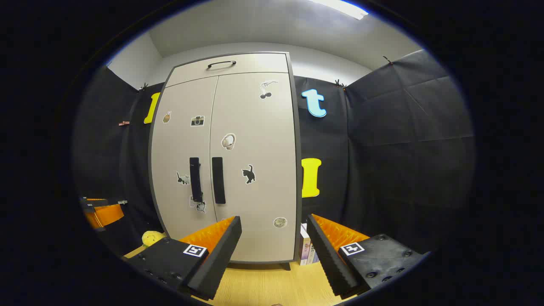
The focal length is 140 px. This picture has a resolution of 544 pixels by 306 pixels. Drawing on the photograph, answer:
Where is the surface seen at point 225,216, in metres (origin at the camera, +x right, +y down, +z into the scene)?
(-0.152, 0.218, 0.373)

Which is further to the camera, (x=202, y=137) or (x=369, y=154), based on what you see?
(x=369, y=154)

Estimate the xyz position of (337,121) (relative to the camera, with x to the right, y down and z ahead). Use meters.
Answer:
(0.539, -0.327, 1.010)

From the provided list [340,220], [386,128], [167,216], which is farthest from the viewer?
[340,220]

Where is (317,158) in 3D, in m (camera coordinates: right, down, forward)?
(0.332, 0.020, 0.971)

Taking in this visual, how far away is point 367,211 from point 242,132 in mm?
957

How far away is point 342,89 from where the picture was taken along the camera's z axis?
1001 millimetres

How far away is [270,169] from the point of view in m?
0.388

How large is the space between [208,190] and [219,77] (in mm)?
442

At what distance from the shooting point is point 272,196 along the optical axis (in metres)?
0.385

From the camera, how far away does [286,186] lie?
38.8 cm

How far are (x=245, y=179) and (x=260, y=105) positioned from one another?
0.259 metres

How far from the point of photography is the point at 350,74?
43.29 inches

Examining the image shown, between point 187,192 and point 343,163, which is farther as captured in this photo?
point 343,163

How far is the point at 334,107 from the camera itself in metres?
1.035

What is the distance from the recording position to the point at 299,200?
38.9 cm

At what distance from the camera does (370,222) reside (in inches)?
25.09

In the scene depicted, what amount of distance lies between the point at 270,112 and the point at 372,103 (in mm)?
811

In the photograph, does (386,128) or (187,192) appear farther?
(386,128)

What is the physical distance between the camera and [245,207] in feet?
1.244

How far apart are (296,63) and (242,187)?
138.6 cm

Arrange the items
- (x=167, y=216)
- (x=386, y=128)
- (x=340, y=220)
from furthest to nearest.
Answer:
(x=340, y=220), (x=386, y=128), (x=167, y=216)

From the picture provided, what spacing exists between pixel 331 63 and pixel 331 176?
1.415m
